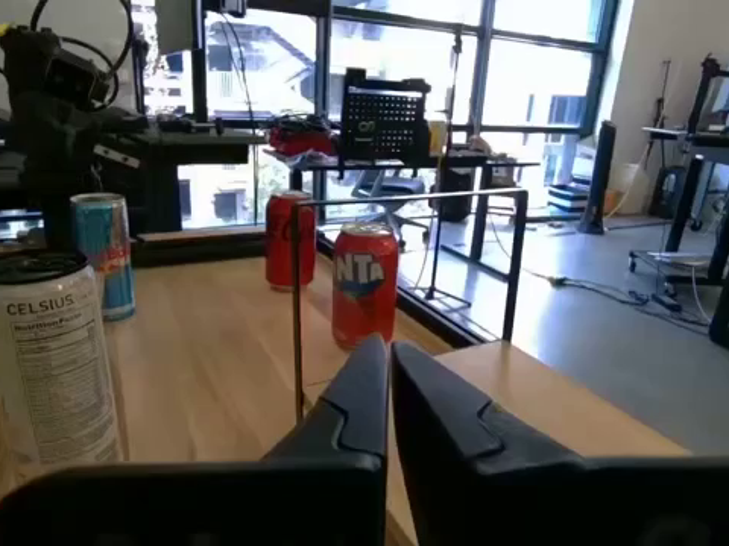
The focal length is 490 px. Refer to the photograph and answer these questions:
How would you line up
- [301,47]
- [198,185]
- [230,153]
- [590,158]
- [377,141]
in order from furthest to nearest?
1. [590,158]
2. [301,47]
3. [198,185]
4. [377,141]
5. [230,153]

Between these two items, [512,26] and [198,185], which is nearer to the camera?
[198,185]

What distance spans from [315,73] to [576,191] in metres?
2.884

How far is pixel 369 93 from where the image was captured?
96.03 inches

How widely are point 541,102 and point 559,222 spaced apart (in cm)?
118.0

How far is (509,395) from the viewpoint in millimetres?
365

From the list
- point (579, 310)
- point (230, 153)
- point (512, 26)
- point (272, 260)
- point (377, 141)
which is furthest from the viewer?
point (512, 26)

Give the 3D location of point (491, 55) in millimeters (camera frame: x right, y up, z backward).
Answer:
(1145, 1974, -4484)

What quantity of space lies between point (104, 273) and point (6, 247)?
305mm

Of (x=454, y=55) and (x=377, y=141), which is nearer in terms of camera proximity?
(x=377, y=141)

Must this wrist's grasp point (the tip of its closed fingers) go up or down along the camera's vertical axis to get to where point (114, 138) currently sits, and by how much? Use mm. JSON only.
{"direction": "up", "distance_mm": 165}

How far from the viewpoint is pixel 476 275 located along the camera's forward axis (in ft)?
11.238

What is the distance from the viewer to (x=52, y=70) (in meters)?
0.491

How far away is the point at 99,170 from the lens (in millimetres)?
543

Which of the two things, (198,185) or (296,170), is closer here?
(296,170)

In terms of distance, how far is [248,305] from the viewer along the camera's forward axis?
601 millimetres

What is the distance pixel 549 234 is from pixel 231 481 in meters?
4.755

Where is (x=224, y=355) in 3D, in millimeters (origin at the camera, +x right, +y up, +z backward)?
(-139, -82, -482)

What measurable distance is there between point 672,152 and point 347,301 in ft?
18.544

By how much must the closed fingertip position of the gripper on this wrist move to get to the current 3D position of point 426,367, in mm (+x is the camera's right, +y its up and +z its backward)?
(3, 2, 22)

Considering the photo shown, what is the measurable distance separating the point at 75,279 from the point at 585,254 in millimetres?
4173

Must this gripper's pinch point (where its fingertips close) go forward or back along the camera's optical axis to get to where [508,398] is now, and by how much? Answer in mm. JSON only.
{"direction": "forward", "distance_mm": 252}

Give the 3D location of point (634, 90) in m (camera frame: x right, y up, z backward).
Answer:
(2.602, 1.768, -4.802)

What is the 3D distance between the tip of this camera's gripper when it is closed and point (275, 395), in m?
0.339

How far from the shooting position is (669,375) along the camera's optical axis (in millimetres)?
2220

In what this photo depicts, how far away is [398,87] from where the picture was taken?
8.232 ft

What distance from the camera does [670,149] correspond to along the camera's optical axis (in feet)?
16.476
